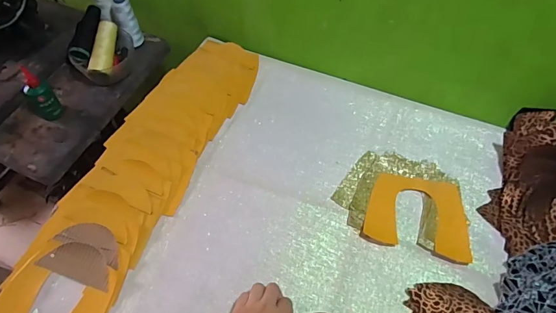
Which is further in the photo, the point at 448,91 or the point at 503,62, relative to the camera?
the point at 448,91

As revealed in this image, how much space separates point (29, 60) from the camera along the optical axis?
76.8 centimetres

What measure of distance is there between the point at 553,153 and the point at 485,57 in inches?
6.75

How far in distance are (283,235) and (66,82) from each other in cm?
54.3

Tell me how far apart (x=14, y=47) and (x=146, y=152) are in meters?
0.402

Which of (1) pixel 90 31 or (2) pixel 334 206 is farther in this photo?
(1) pixel 90 31

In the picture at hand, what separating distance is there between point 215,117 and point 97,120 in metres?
0.235

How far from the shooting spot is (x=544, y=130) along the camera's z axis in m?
0.630

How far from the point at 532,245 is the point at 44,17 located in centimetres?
103.9

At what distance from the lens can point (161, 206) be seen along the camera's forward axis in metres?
0.621

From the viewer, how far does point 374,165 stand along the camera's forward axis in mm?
658

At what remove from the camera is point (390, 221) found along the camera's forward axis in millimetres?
611

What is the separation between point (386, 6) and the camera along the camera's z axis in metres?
0.628

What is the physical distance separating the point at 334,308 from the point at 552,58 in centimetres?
47.8

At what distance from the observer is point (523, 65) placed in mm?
620

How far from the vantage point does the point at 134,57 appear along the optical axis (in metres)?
0.793

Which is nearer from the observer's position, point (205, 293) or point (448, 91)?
point (205, 293)

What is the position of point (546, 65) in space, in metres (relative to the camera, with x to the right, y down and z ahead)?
(0.396, -0.135, 0.609)

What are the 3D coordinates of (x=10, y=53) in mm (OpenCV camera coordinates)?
(-551, -212, 764)

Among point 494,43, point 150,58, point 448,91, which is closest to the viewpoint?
point 494,43

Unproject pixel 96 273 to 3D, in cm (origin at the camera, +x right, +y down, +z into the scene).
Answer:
(-26.4, 16.9, 55.5)

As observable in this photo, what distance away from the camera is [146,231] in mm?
599

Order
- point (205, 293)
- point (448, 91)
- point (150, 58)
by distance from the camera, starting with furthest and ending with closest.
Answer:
point (150, 58) > point (448, 91) > point (205, 293)
